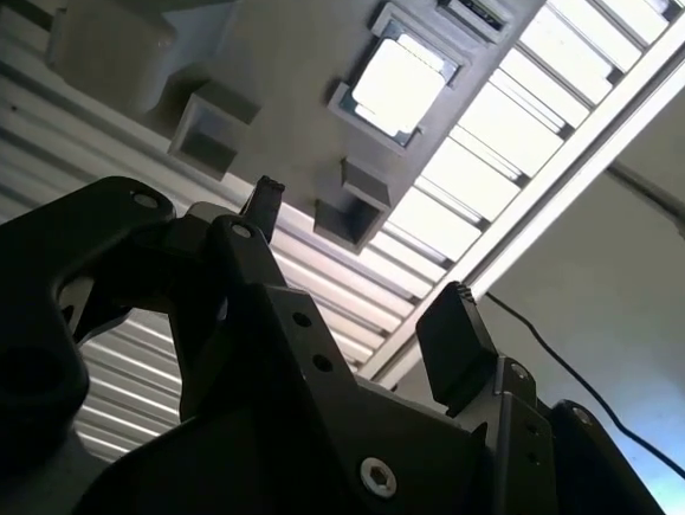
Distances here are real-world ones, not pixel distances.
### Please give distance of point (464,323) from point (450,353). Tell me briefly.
Around 0.9 cm, point to point.

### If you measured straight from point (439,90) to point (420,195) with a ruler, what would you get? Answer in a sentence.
The distance is about 7.7 cm.

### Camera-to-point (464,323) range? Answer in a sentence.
The camera is 13.5 cm from point (464,323).

